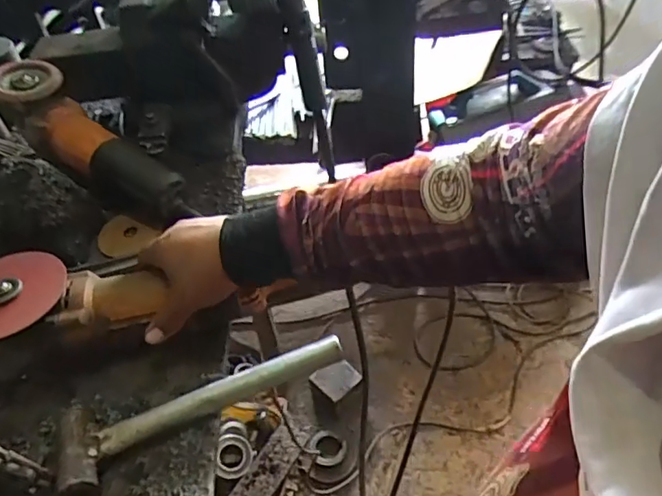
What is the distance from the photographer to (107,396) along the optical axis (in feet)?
1.676

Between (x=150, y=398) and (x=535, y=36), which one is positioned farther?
(x=535, y=36)

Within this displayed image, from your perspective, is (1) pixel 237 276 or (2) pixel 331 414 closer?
(1) pixel 237 276

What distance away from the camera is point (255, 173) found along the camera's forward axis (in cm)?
209.4

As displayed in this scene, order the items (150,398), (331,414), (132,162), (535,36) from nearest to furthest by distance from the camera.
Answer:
(150,398) < (132,162) < (331,414) < (535,36)

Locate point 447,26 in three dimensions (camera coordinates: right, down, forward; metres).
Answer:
(0.272, -0.517, 1.259)

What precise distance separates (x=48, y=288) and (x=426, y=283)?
1.101 feet

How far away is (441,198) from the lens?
14.60 inches

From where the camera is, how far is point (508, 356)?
146.1 centimetres

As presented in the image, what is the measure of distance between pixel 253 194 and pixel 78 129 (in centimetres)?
125.8

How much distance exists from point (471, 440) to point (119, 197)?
41.90 inches

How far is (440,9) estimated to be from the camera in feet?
3.941

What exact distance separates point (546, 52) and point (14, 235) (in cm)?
148.6

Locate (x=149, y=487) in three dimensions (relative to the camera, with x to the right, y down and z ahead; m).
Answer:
(-0.143, 0.188, 0.437)

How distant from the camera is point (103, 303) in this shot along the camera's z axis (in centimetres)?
49.9

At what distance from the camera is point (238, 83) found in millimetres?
730

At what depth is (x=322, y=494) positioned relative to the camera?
4.121 ft

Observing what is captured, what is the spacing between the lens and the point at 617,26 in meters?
1.388

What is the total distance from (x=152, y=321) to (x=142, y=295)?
2.7 cm

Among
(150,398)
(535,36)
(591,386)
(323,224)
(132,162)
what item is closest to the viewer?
(591,386)

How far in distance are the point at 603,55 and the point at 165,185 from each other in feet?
4.358

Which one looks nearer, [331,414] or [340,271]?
[340,271]

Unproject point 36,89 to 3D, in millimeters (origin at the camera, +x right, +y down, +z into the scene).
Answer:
(-355, -191, 659)
